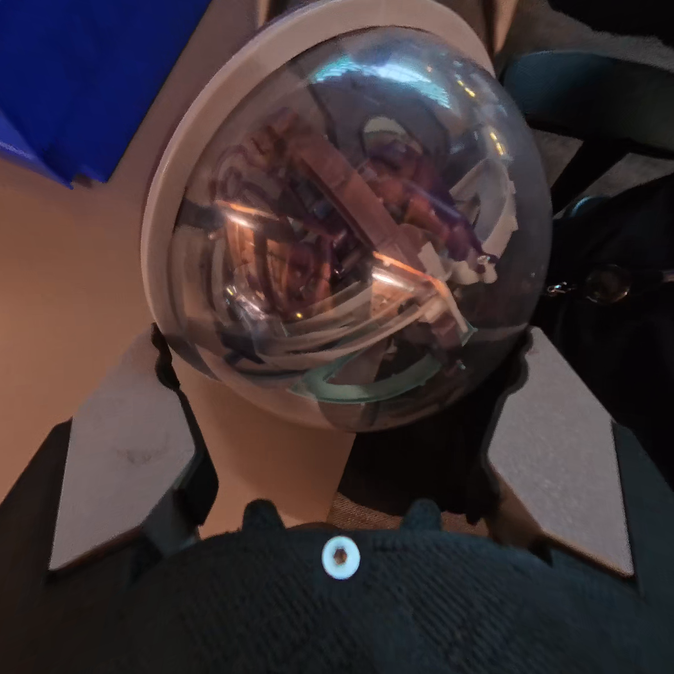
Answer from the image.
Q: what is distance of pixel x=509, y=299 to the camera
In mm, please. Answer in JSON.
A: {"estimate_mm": 102}
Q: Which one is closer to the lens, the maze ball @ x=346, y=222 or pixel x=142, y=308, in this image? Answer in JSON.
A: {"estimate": "maze ball @ x=346, y=222"}
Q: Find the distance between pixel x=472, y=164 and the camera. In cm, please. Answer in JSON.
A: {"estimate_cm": 9.3}
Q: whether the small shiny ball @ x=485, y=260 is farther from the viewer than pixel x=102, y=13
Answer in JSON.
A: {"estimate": false}
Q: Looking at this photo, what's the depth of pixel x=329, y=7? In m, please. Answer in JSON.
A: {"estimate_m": 0.077}
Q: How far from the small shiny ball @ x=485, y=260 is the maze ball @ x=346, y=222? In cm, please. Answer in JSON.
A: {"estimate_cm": 4.4}
